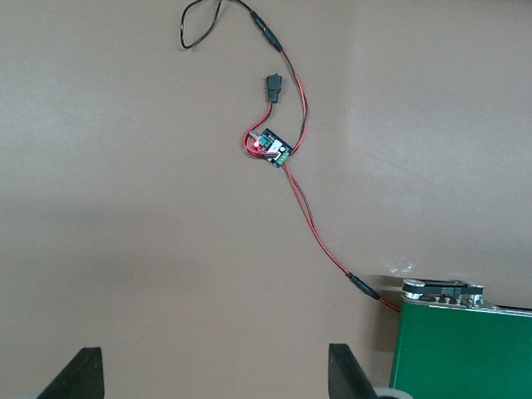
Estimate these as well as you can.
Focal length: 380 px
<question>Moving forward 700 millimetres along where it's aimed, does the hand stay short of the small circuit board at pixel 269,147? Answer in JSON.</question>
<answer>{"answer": false}</answer>
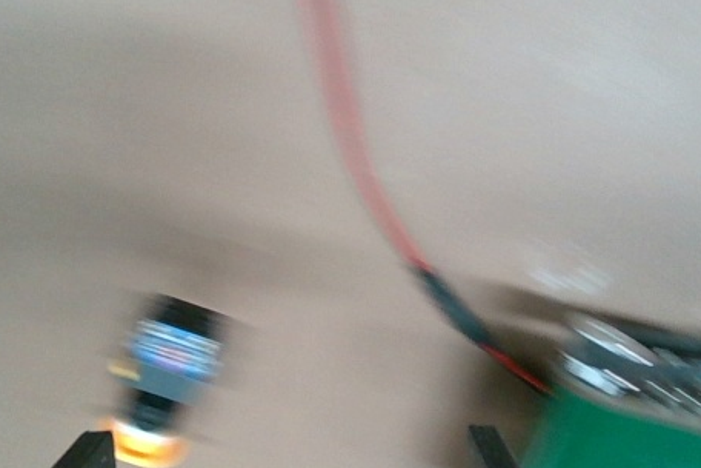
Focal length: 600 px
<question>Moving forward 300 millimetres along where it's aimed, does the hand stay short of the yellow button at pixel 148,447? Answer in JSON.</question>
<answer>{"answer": false}</answer>
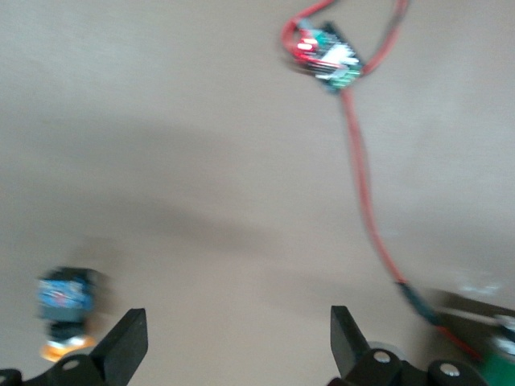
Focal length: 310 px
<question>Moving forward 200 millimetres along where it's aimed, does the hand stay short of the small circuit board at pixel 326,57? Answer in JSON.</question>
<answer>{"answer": false}</answer>
